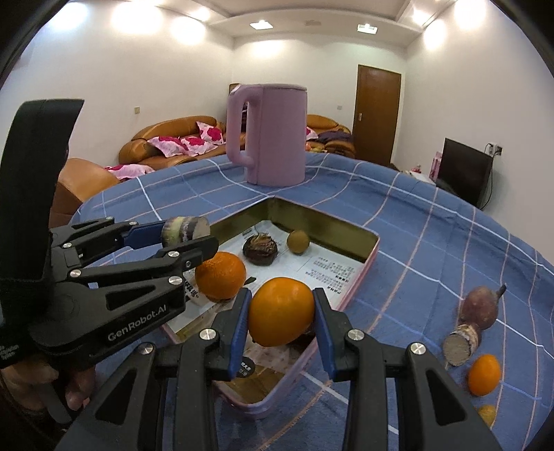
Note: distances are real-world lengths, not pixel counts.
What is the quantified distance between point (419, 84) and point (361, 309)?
3.779 m

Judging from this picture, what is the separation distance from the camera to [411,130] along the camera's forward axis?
2730mm

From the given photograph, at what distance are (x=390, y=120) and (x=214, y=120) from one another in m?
3.338

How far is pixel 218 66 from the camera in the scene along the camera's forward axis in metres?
2.997

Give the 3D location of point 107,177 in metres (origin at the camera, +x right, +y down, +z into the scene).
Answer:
(-0.936, -0.334, 0.839)

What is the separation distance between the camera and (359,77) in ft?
9.913

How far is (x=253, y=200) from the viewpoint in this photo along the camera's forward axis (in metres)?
0.359

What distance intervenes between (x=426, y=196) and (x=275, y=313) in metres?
0.373

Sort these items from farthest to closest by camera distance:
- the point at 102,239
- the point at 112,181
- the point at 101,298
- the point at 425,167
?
the point at 425,167 > the point at 112,181 > the point at 102,239 > the point at 101,298

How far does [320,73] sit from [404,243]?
437.5 centimetres

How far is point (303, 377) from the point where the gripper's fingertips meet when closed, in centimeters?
6.6

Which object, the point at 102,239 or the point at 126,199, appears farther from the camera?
the point at 126,199

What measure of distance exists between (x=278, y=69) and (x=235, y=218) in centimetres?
455.2

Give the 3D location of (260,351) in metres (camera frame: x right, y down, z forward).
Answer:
(-0.015, 0.087, 0.147)

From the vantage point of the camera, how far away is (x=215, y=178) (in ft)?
1.452

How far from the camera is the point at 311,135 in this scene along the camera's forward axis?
123.55 inches

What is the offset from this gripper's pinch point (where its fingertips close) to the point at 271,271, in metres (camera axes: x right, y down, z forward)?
(-0.009, -0.002, 0.093)

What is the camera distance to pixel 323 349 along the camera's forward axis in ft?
0.254

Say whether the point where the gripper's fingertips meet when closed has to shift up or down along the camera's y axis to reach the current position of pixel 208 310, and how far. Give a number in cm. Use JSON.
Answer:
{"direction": "down", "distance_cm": 2.7}

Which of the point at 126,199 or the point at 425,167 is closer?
the point at 126,199

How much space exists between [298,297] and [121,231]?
0.452 ft

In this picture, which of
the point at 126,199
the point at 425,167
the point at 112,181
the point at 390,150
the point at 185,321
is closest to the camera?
the point at 185,321

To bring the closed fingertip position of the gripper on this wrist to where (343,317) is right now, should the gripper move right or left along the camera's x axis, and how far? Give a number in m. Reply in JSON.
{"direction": "right", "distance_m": 0.028}

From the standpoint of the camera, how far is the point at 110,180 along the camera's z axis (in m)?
0.865

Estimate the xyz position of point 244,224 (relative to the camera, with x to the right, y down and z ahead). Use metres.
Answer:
(-0.043, -0.017, 0.255)

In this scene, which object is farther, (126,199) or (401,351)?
(126,199)

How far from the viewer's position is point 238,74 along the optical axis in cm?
348.6
